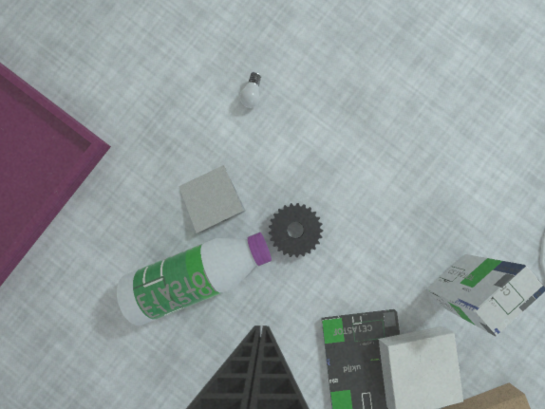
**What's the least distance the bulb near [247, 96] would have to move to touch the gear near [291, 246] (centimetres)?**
10.8 cm.

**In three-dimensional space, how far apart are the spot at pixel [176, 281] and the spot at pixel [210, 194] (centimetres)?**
9.3 cm.

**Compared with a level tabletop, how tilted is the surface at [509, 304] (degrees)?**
0°.

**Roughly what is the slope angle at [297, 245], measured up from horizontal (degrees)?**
0°.

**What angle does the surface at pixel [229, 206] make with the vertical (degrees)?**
75°.

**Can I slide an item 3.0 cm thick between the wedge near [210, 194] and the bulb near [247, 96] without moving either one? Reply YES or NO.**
YES.

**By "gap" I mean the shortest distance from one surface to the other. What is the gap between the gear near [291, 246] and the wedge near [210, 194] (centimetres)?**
2.8 cm.

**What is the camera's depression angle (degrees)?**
85°.

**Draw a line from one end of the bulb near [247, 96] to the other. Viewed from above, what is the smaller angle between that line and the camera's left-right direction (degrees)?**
75°.

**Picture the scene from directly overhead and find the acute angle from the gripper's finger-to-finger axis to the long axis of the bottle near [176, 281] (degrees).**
23°.

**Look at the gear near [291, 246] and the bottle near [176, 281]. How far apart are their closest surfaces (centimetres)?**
0.5 cm.

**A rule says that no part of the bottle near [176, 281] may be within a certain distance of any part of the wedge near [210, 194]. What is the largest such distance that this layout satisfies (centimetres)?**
1.4 cm.

